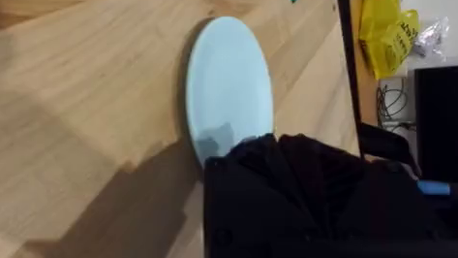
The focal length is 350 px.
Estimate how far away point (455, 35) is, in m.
1.78
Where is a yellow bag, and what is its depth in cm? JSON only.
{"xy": [389, 26], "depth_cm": 153.3}
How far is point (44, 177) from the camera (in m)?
0.13
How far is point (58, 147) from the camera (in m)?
0.13
